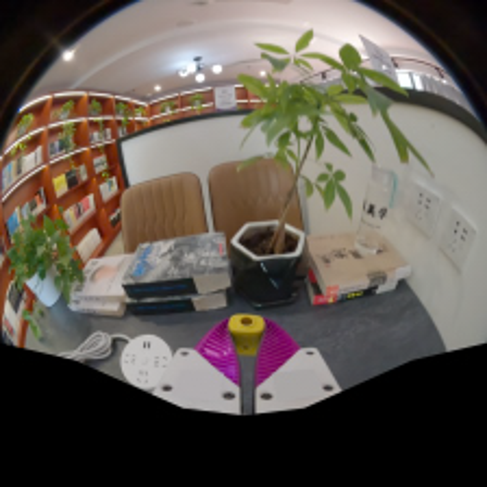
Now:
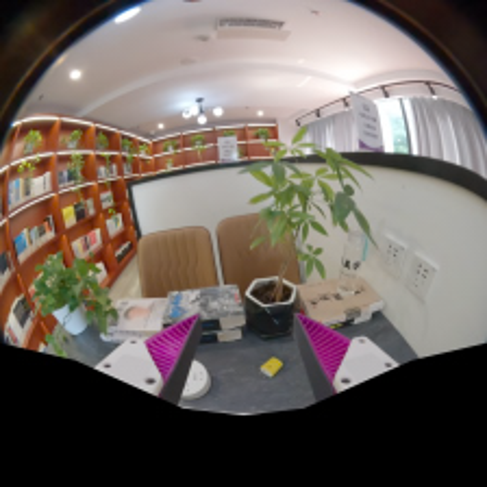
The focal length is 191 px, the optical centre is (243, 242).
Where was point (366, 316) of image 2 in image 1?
[391, 283]
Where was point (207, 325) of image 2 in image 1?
[178, 286]
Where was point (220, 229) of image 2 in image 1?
[212, 176]
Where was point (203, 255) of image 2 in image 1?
[191, 205]
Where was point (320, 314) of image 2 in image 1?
[335, 276]
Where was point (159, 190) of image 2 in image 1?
[149, 143]
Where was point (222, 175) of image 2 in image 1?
[218, 123]
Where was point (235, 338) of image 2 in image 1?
[218, 305]
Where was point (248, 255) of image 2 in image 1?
[245, 205]
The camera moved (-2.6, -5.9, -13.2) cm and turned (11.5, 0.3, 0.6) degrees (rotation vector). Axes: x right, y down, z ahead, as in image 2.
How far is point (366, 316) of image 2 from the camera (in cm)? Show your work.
Match in image 1: (391, 283)
Lens distortion: too large to triangulate
Depth by eye ≈ 41.2 cm
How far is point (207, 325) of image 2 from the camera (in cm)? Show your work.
Match in image 1: (178, 286)
Lens distortion: too large to triangulate
Depth by eye ≈ 41.5 cm
